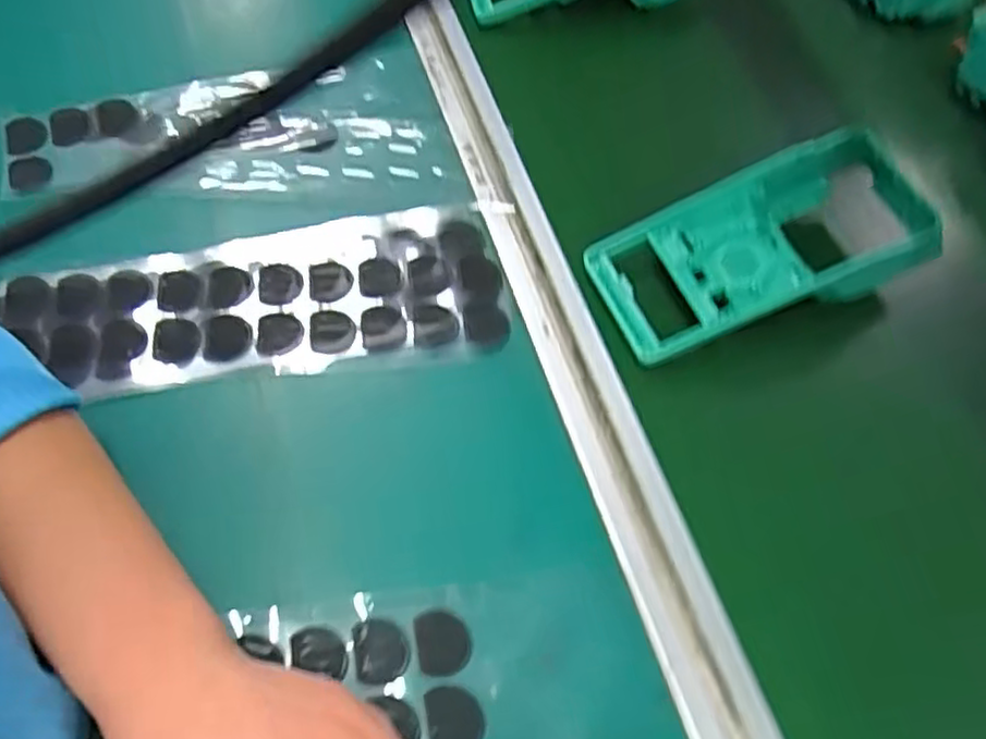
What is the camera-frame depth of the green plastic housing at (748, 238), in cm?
40.7
